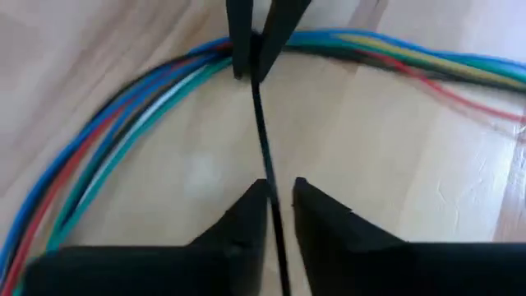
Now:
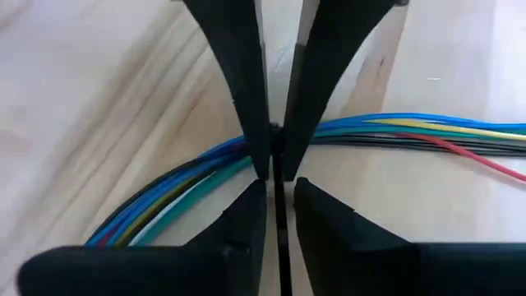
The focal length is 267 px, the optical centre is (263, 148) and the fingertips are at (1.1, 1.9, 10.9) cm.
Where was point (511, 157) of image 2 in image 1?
[453, 82]
